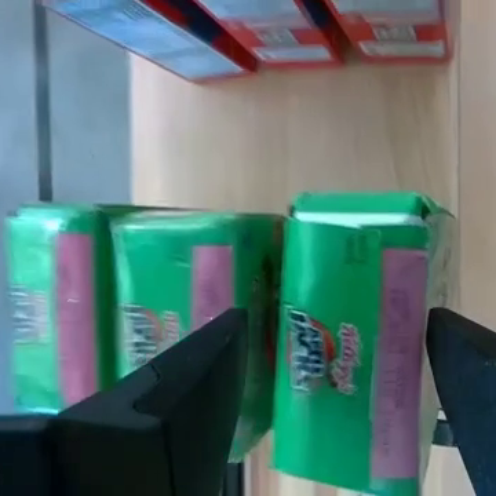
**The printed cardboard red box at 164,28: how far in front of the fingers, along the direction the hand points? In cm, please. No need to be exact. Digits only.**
11

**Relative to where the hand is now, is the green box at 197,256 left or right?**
left

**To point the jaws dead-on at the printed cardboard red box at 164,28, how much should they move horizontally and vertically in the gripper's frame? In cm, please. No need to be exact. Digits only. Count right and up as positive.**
(-7, 8)

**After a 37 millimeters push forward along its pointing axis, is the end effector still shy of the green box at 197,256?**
No.

